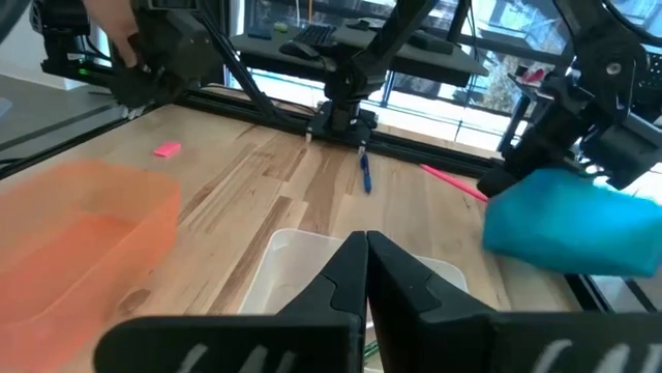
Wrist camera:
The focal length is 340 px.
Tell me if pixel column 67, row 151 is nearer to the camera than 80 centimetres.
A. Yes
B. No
A
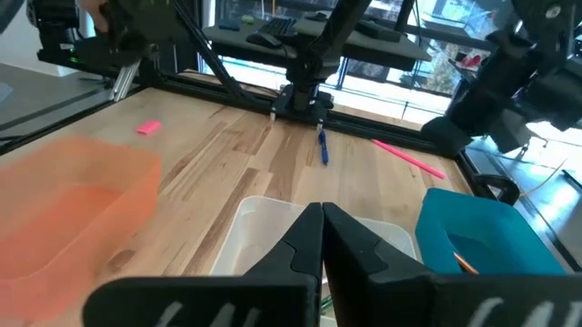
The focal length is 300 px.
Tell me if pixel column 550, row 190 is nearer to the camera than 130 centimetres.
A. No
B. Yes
A
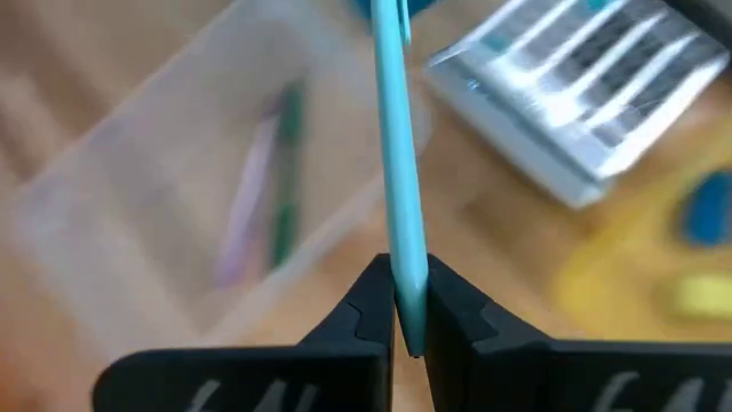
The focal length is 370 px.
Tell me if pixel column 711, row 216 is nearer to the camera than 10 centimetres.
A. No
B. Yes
A
